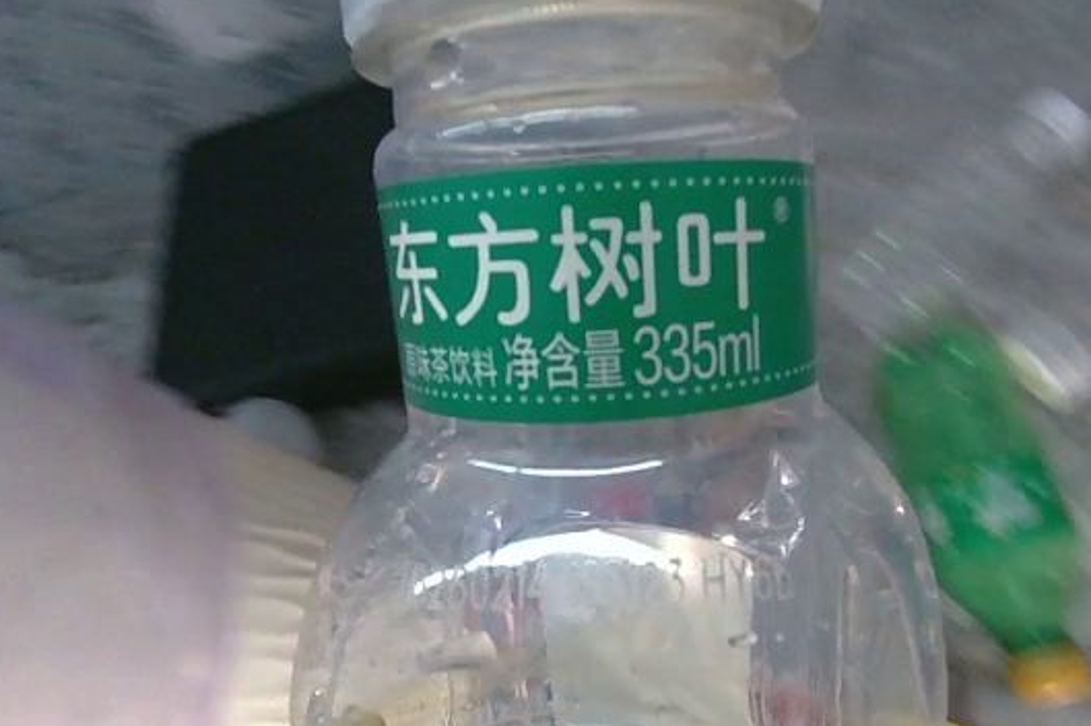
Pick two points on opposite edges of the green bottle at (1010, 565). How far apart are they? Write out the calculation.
Real span ≈ 16.5 cm
Opposite edges: (919, 335), (1066, 703)
Apparent span = sqrt((1066 - 919)^2 + (703 - 335)^2) = 396 px
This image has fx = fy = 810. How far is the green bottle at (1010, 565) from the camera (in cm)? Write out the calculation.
Depth = focal length * real span / apparent span = 810 * 16.5 / 396 = 33.8 cm
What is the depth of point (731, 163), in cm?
6.9
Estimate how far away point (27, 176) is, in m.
0.705
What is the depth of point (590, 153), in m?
0.068
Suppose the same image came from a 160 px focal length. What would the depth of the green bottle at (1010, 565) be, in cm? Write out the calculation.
Depth = focal length * real span / apparent span = 160 * 16.5 / 396 = 6.7 cm
